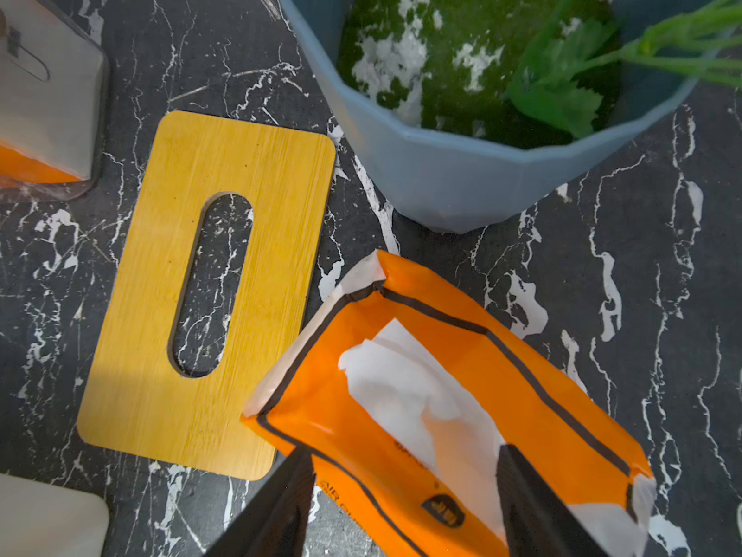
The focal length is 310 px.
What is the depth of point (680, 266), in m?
0.199
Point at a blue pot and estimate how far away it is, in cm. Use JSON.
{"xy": [454, 172], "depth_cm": 9.4}
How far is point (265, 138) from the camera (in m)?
0.215
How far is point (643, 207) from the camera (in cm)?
20.4
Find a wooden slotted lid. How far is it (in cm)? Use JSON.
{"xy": [141, 337], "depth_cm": 19.9}
